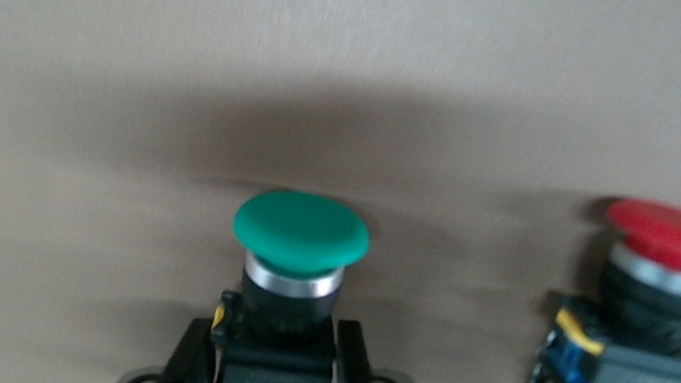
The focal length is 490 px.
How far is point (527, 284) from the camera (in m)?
0.167
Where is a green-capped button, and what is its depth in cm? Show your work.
Location: (300, 229)
Opposite edges: (233, 225), (367, 244)
Span in pixels = √((367 − 233)² + (244 − 225)²) = 135 px
Actual span ≈ 3.8 cm
Distance = focal length × actual span / span in pixels = 490 × 3.8 / 135 = 13.8 cm
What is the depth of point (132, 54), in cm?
15.6
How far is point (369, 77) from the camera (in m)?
0.154
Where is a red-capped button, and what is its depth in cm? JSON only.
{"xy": [645, 284], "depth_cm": 14.0}
